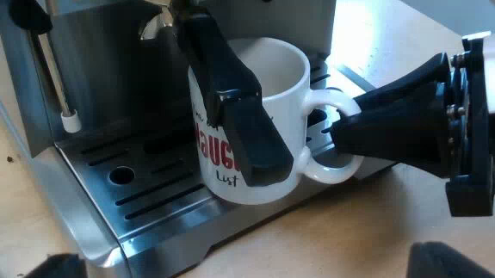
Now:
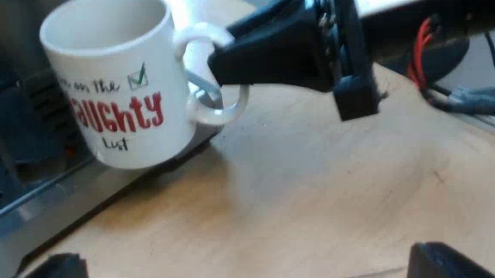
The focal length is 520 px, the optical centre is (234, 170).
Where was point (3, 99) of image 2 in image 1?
[244, 106]
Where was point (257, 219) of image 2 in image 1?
hidden
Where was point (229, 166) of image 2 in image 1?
[409, 197]
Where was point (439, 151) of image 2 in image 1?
out of view
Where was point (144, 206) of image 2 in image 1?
[318, 221]
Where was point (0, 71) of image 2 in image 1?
[244, 80]
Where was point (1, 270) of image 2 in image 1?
[190, 253]
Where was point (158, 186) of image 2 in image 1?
[334, 204]
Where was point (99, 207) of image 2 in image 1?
[276, 213]
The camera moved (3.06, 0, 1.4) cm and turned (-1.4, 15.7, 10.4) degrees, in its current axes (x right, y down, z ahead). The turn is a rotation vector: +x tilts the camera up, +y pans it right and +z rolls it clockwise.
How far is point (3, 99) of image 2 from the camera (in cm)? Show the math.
Match in image 1: (244, 106)
Lens distortion: small
With the camera's turn undone = (244, 106) rotated by (1.4, -15.7, -10.4) degrees = (86, 103)
Shift in x = 86 - 3 = 83 px
Pixels from centre = 86 - 234 = -148 px
Depth = (focal length * move right - pixels from centre * move ahead) / shift = (520 * 3.06 - (-148) * 1.4) / 83 = (1591.2 - (-207.2)) / 83 = 1798.4 / 83 = 21.7 cm
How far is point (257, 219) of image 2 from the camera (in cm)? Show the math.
Match in image 1: hidden, so can't triangulate
Estimated depth ~ 45.4 cm
